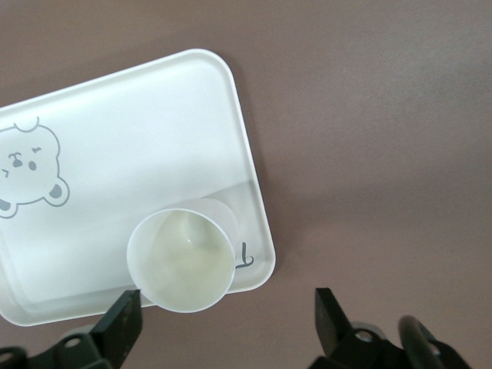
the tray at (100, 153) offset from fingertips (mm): left: 129, up: 76, forward: 130
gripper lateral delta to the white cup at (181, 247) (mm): left: 50
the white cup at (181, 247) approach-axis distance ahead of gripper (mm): 116
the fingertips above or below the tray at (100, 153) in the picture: below
